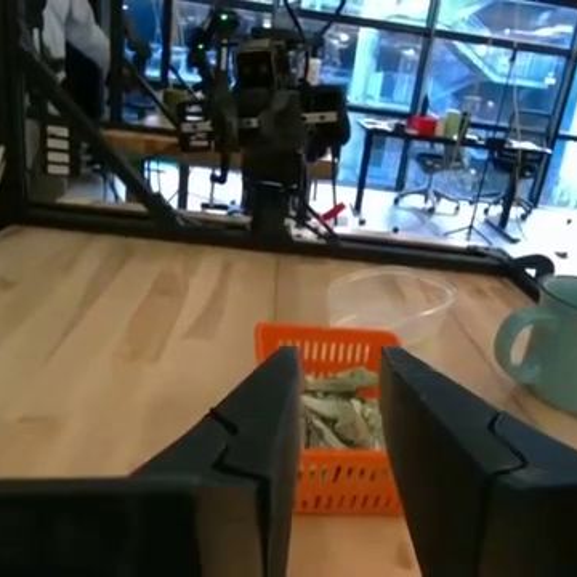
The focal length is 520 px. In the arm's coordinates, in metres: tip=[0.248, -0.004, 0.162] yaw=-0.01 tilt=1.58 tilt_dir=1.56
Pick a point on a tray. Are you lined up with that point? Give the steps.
Tray: pixel (329, 470)
Where the gripper would land, going straight down: below the picture
Gap right in the picture ≈ 0.018 m
Gap up in the picture ≈ 0.139 m
Picture right, in the arm's axes = (cos(yaw), sin(yaw)) = (cos(-0.01), sin(-0.01)) = (1.000, -0.010)
Picture up, in the arm's axes = (-sin(yaw), cos(yaw)) = (0.010, 1.000)
Move = gap right · picture right + gap up · picture up = 0.018 · (1.000, -0.010) + 0.139 · (0.010, 1.000) = (0.019, 0.139) m
New position = tip + move = (0.248, -0.004) + (0.019, 0.139) = (0.267, 0.135) m
Distance to move = √(0.019² + 0.139²) = 0.140 m
Lined up (within 0.02 m)? 0.140 ≥ 0.02, so no
